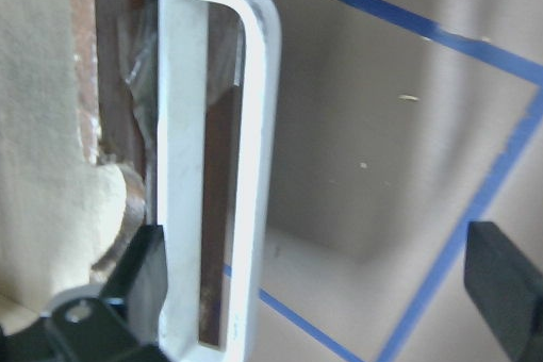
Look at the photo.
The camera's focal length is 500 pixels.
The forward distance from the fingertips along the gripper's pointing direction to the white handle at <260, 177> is 10 mm.
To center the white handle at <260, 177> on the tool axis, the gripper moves 17 mm left and 15 mm up.
